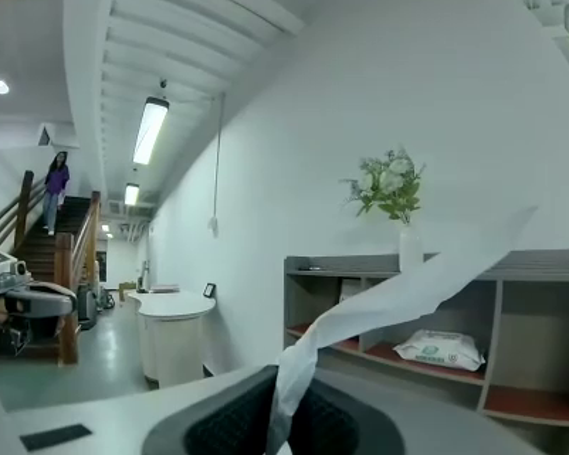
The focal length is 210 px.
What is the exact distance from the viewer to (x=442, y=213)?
50.6cm

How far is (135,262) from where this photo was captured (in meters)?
3.73

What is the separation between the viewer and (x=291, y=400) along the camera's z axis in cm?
7.5

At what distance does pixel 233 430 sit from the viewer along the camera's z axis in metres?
0.06

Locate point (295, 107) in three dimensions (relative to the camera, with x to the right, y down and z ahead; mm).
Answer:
(60, -622, 1049)

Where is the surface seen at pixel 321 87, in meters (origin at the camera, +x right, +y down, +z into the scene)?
(0.172, -0.657, 0.923)

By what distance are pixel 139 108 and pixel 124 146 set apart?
0.87m

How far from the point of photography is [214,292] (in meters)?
1.51

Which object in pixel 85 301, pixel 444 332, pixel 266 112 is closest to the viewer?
pixel 444 332

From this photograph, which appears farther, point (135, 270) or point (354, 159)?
point (135, 270)

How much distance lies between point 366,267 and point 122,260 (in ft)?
14.90

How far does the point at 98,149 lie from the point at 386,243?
322.1 cm

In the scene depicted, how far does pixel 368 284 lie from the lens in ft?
1.73

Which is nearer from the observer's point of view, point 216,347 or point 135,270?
point 216,347

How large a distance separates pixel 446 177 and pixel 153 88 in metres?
2.31

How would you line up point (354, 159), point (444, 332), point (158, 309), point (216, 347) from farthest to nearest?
point (216, 347) → point (158, 309) → point (354, 159) → point (444, 332)

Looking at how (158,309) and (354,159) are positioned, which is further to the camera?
(158,309)

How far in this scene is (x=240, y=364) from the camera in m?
1.15

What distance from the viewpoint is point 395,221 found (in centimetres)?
61.2

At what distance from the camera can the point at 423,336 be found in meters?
0.43

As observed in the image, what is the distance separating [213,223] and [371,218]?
1.28 metres

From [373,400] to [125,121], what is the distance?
3099 millimetres

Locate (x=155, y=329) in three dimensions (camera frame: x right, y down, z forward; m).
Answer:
(-0.710, 0.543, 0.973)
